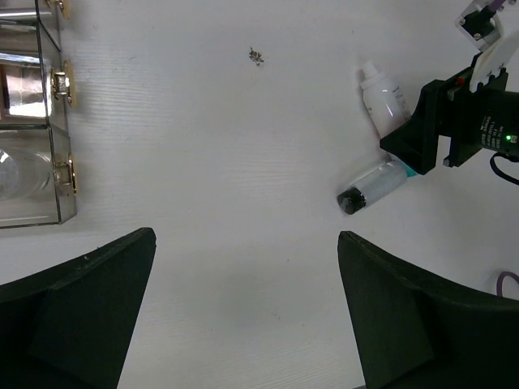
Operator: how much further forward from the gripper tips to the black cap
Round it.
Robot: 16cm
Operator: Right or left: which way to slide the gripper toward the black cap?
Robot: right
